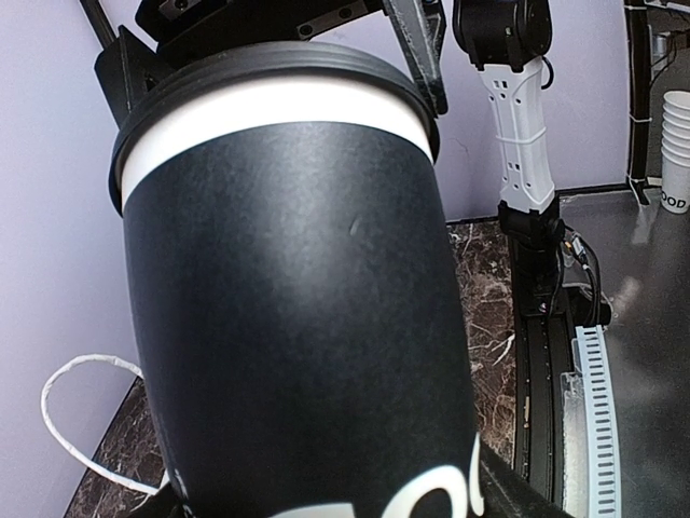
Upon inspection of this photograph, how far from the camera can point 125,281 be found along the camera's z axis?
71.8cm

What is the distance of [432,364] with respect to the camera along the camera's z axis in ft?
0.208

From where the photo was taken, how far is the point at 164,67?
13.0cm

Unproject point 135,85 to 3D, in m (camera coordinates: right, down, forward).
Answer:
(-0.073, -0.063, 0.110)

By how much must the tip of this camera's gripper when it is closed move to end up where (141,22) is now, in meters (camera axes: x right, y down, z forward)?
(-0.086, -0.156, 0.028)

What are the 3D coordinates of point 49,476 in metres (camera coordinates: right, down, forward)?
(-0.543, 0.408, 0.467)

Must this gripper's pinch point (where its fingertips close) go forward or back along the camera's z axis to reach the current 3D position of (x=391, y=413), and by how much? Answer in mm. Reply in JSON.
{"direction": "back", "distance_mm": 35}

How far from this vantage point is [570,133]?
1.873ft

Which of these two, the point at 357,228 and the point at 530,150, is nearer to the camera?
the point at 357,228

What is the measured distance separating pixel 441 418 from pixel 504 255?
590mm

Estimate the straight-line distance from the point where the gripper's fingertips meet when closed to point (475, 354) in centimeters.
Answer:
43.3

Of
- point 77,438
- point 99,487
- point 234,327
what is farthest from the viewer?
point 77,438

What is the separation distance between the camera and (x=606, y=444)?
30.5 centimetres

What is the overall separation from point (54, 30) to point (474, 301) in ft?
3.257

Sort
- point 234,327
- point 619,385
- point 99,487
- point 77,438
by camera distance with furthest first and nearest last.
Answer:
1. point 77,438
2. point 99,487
3. point 619,385
4. point 234,327

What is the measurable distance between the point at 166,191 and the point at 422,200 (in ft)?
0.164

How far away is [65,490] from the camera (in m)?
0.487

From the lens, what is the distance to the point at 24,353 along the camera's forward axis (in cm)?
48.5

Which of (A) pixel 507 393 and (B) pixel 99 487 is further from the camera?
(B) pixel 99 487

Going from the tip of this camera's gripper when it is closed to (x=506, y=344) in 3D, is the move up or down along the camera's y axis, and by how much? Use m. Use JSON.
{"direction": "down", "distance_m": 0.062}

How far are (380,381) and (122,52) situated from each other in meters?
0.141

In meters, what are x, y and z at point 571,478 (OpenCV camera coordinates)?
(0.258, 0.238, 0.298)

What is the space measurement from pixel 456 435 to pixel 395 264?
35mm

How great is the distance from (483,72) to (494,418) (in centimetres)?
39.6

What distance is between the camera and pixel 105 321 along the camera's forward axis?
0.661 meters

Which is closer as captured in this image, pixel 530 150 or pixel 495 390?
pixel 530 150

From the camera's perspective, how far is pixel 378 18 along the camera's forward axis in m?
0.531
